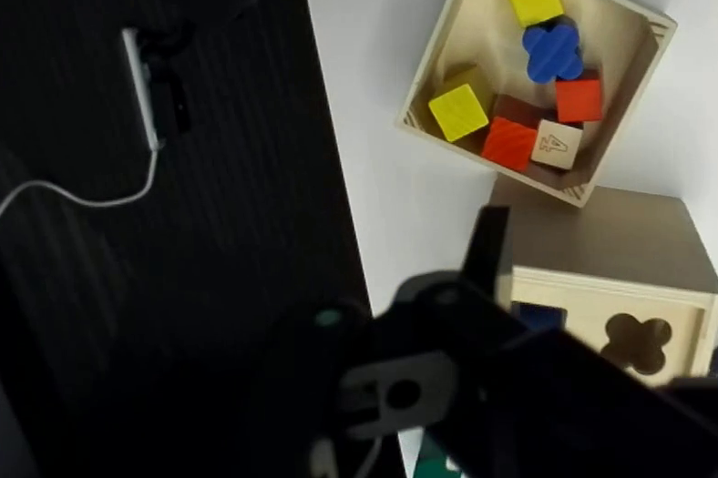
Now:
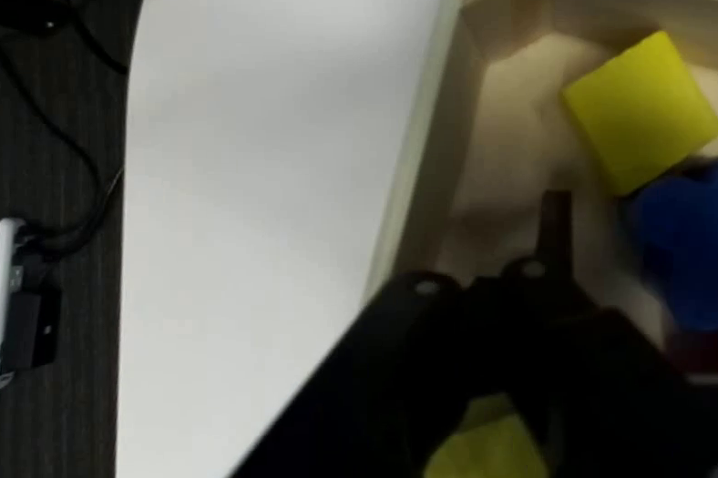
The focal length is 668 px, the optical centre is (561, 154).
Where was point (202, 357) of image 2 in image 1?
[361, 107]
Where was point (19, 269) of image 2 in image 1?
[146, 65]
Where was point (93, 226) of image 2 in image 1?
[189, 29]
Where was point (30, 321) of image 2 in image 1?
[167, 101]
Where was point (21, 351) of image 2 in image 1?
[168, 122]
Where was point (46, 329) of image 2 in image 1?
[180, 106]
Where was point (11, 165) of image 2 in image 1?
out of view
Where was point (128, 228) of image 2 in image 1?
[321, 60]
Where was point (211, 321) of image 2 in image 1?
[362, 94]
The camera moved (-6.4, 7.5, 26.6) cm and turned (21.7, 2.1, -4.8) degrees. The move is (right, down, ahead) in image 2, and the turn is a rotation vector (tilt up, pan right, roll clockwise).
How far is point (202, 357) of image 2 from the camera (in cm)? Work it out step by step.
Same point in image 1: (361, 107)
Lens distortion: small
Without the rotation = (361, 107) rotated by (-21.7, -2.1, 4.8) degrees = (319, 348)
Parallax in x = 319 - 202 = 117 px
Pixels from centre = 319 - 561 = -242 px
Depth = (focal length * move right - pixels from centre * move ahead) / parallax = (668 * (-6.4) - (-242) * 26.6) / 117 = (-4275.2 - (-6437.2)) / 117 = 2162 / 117 = 18.5 cm
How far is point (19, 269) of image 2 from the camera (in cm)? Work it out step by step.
Same point in image 1: (146, 65)
Lens distortion: small
Without the rotation = (146, 65) rotated by (-21.7, -2.1, 4.8) degrees = (104, 285)
Parallax in x = 104 - 19 = 85 px
Pixels from centre = 104 - 561 = -457 px
Depth = (focal length * move right - pixels from centre * move ahead) / parallax = (668 * (-6.4) - (-457) * 26.6) / 85 = (-4275.2 - (-12156.2)) / 85 = 7881 / 85 = 92.7 cm
